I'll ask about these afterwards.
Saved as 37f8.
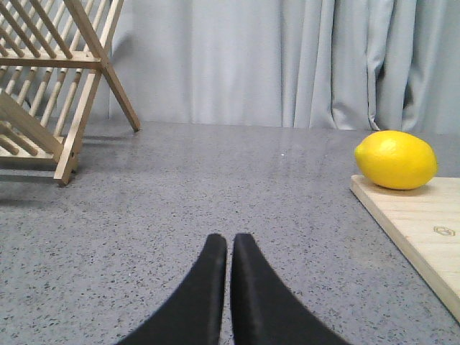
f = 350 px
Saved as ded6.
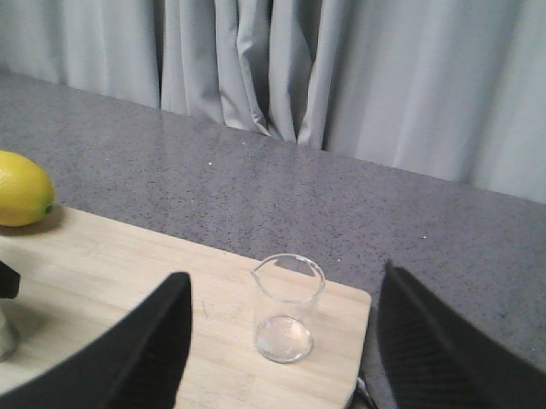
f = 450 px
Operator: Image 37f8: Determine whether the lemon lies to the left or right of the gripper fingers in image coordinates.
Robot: Right.
